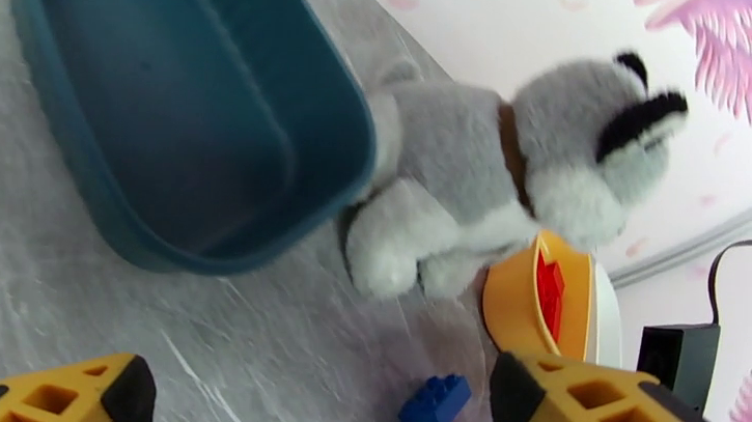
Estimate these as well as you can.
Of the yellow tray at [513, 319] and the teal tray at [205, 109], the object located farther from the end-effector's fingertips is the yellow tray.
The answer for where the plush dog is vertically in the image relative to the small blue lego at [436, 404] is up.
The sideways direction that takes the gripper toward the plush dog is right.
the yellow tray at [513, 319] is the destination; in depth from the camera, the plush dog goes farther
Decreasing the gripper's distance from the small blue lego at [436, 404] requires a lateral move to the right.
